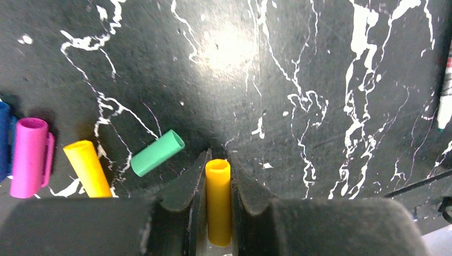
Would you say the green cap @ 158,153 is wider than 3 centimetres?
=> No
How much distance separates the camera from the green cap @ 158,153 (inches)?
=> Estimated at 5.0 inches.
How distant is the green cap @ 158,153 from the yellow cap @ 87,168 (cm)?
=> Straight line: 3.6 centimetres.
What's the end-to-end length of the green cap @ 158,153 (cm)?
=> My estimate is 3.2 centimetres.
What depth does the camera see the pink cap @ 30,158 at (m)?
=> Close to 0.107 metres.
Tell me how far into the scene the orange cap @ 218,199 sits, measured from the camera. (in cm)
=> 10.2 centimetres.
